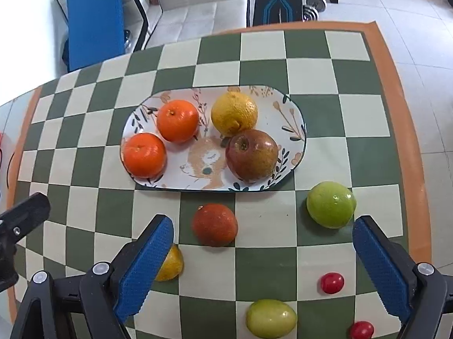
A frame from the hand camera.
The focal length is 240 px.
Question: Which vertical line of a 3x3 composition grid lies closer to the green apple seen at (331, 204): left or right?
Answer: Right.

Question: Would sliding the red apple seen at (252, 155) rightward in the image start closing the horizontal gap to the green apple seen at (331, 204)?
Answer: Yes.

